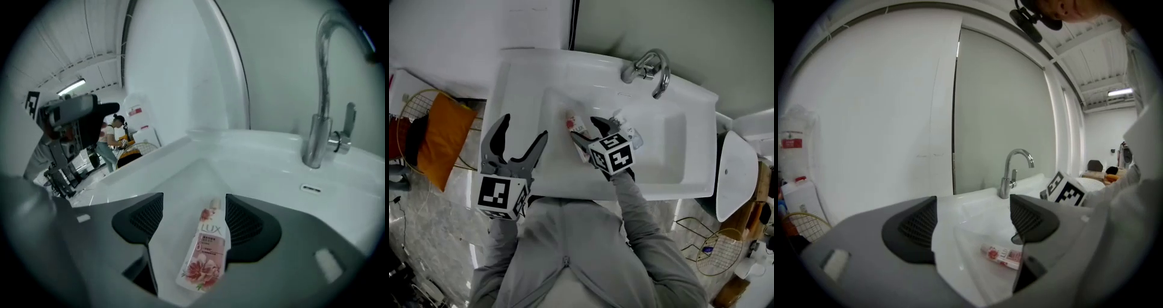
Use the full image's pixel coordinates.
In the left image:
### Under 0.12 metres from the camera, the point at (236, 209)?
yep

### I'm checking: the point at (144, 143) further than 1.5 metres from the camera?
nope

### I'd like to know which is nearer the camera: the point at (220, 153) or the point at (115, 97).
the point at (220, 153)

### Of the two, the point at (151, 159) and the point at (247, 177), which is closest to the camera?
the point at (247, 177)

